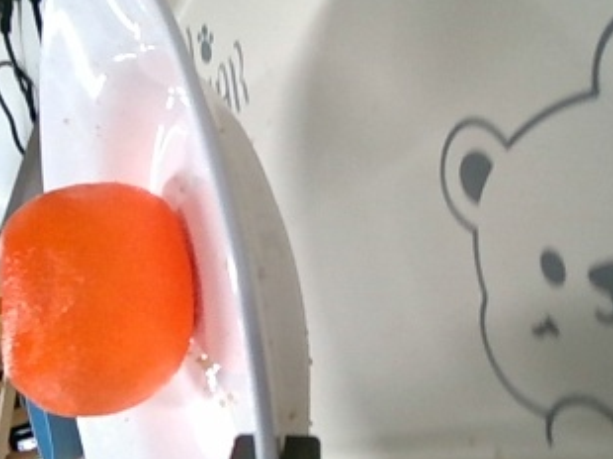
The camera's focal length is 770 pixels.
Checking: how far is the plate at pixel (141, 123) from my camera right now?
25.2 centimeters from the camera.
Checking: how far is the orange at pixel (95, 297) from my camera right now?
22.7 centimeters from the camera.
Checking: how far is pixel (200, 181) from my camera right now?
23.3 centimeters from the camera.
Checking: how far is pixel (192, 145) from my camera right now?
23.2 centimeters from the camera.
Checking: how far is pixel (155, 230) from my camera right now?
24.0 centimeters from the camera.
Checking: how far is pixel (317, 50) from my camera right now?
29.5 centimeters from the camera.
